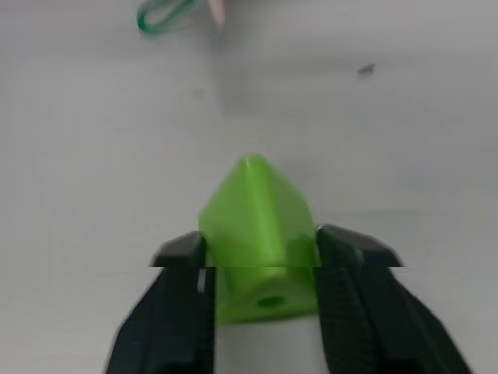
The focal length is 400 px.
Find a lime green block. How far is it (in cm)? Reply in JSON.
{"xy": [256, 225], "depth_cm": 8.8}
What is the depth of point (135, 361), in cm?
6.2
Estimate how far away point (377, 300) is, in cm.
6.7
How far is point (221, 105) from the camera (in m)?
0.144
